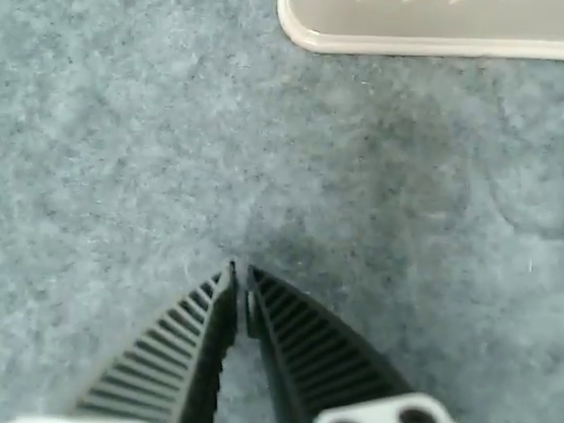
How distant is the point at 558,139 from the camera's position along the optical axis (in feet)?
0.501

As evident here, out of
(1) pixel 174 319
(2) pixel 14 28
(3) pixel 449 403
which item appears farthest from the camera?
(2) pixel 14 28

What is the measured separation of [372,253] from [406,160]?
0.109 ft

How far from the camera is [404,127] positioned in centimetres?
15.5

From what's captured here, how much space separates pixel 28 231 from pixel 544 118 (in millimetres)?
174

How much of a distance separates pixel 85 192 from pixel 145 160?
0.022m

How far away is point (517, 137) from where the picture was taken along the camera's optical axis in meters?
0.153

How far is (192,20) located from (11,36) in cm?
6.4

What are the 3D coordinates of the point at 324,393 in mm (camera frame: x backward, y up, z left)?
(-85, -34, -8)

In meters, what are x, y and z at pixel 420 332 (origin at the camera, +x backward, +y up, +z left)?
(-0.142, -0.038, -0.043)

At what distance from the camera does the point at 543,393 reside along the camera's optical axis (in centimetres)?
13.8

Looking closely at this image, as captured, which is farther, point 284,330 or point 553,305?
point 553,305

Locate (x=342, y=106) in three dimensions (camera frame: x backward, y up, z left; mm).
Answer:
(-157, 36, -21)

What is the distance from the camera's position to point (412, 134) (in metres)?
0.155

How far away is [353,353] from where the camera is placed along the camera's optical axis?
0.309 feet

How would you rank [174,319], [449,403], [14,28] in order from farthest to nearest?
[14,28], [449,403], [174,319]

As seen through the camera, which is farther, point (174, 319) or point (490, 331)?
point (490, 331)

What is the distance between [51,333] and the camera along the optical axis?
142mm

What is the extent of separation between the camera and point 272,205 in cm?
15.0

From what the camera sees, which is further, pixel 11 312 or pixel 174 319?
pixel 11 312

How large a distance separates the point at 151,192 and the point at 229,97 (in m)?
0.042

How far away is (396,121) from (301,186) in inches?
1.55

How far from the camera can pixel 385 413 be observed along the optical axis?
0.074 metres
